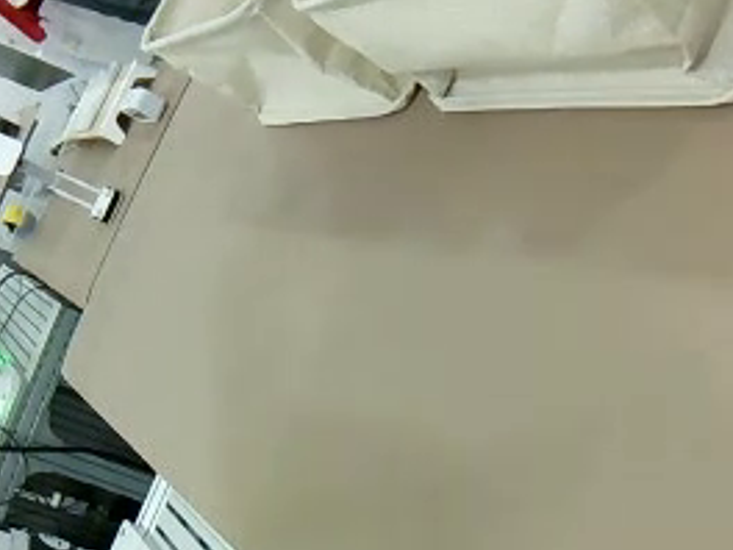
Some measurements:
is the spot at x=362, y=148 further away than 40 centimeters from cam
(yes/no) yes
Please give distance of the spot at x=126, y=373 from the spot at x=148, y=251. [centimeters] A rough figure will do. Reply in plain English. The estimated distance from the spot at x=148, y=251 to the spot at x=126, y=373 is 17 centimeters.
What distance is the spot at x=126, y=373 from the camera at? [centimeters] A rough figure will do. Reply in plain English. Measured from the camera, the spot at x=126, y=373 is 98 centimeters away.
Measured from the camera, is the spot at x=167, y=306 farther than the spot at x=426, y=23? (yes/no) yes
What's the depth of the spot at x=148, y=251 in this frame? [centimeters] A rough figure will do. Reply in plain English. The range from the camera to the spot at x=148, y=251 is 110 centimeters.
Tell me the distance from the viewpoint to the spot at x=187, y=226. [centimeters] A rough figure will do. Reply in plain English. The spot at x=187, y=226 is at a depth of 102 centimeters.
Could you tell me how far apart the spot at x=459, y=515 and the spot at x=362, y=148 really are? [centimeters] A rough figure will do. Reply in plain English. The actual distance between the spot at x=459, y=515 and the spot at x=362, y=148 is close to 35 centimeters.
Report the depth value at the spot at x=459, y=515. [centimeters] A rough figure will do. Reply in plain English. The distance from the camera to the spot at x=459, y=515 is 46 centimeters.
